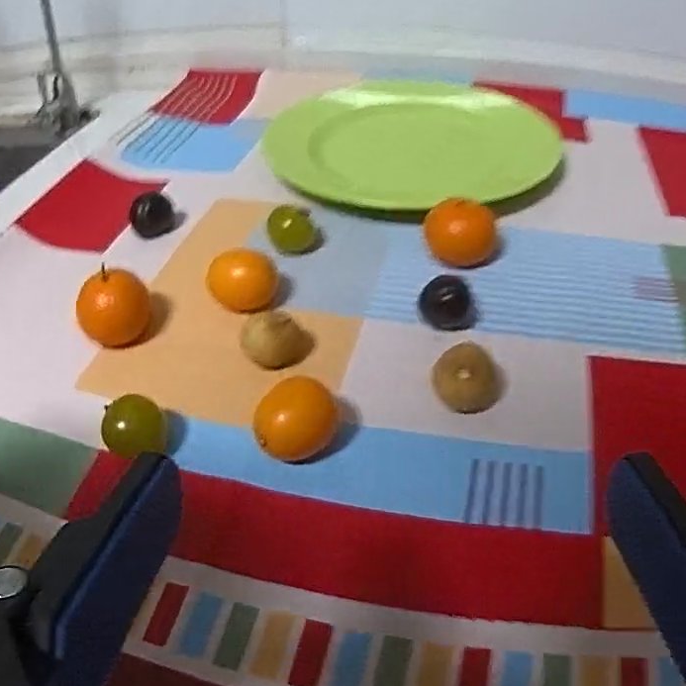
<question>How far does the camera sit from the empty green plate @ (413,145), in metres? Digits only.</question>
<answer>0.45</answer>
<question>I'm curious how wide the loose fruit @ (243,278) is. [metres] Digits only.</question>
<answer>0.04</answer>
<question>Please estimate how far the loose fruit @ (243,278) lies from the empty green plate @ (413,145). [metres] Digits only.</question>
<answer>0.21</answer>
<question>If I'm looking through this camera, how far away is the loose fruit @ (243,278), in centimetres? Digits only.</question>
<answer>29</answer>
